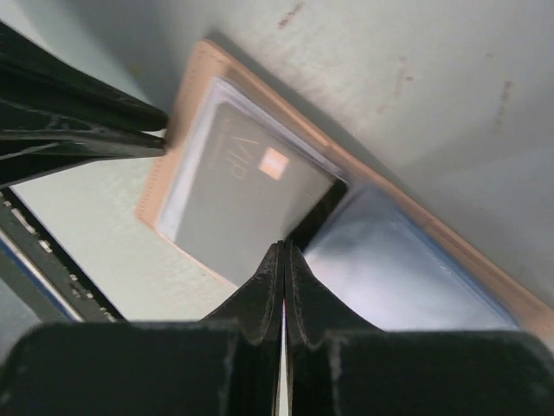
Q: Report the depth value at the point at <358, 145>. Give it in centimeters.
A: 12.6 centimeters
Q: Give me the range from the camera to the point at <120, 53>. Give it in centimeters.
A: 15.2 centimeters
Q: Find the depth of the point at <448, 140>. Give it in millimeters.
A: 112 millimeters
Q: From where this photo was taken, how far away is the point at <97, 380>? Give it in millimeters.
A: 31 millimeters
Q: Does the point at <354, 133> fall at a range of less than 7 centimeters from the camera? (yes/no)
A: No
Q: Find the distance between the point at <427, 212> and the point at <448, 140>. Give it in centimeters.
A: 2.7 centimeters
